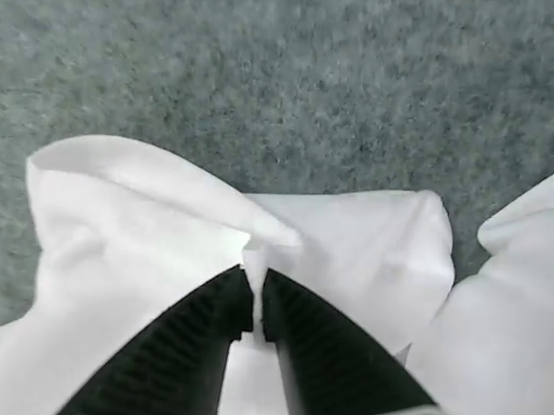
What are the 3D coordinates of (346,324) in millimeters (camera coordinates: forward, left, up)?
(110, -16, -27)

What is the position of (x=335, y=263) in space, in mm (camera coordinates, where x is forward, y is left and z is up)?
(158, -19, -19)

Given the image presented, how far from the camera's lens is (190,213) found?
157 mm

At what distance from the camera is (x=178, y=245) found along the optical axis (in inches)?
6.14

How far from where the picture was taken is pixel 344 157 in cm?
17.2

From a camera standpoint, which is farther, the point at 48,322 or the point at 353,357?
the point at 48,322

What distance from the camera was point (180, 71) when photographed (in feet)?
0.567

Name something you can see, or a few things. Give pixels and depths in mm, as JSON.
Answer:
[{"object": "white shirt", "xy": [165, 239], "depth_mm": 156}]

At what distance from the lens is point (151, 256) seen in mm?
158

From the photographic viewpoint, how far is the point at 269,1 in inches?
6.43

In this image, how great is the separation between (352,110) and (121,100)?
0.278 ft

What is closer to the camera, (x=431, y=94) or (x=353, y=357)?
(x=353, y=357)

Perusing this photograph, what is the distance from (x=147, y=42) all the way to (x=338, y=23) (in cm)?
6.8

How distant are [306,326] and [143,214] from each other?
0.235 feet

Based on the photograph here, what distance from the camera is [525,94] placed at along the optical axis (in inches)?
6.30

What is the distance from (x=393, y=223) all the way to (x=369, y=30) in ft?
0.215

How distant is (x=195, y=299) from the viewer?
11.9cm
